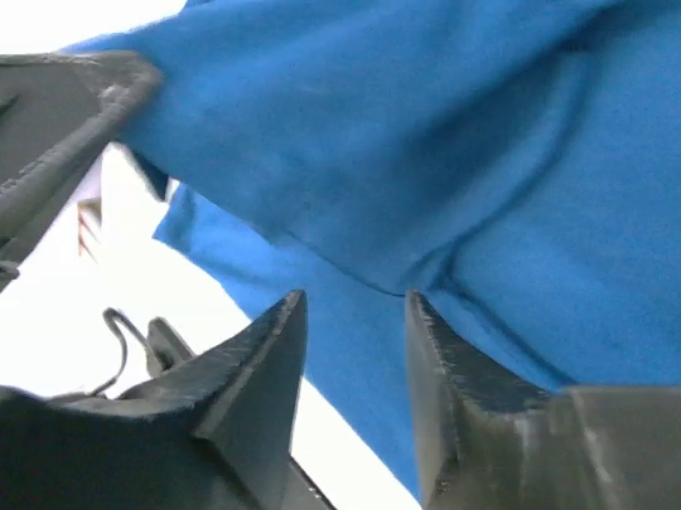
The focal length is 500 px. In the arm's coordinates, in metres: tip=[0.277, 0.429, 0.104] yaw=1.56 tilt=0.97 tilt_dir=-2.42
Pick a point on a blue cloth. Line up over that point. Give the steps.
Blue cloth: pixel (508, 130)
Going straight down, the gripper lands at: (498, 255)
Error right in the image ≈ 0.006 m
Error up in the image ≈ 0.051 m
Image right, in the arm's axes = (cos(yaw), sin(yaw)) = (cos(1.56), sin(1.56)) = (0.011, 1.000)
Image up, in the arm's axes = (-sin(yaw), cos(yaw)) = (-1.000, 0.011)
Move = error right · image right + error up · image up = 0.006 · (0.011, 1.000) + 0.051 · (-1.000, 0.011) = (-0.051, 0.007) m
Goal = tip + move = (0.277, 0.429) + (-0.051, 0.007) = (0.226, 0.436) m
Length of the move = √((-0.051)² + 0.007²) = 0.051 m
Lined up before moving (within 0.02 m)? 0.051 ≥ 0.02, so no
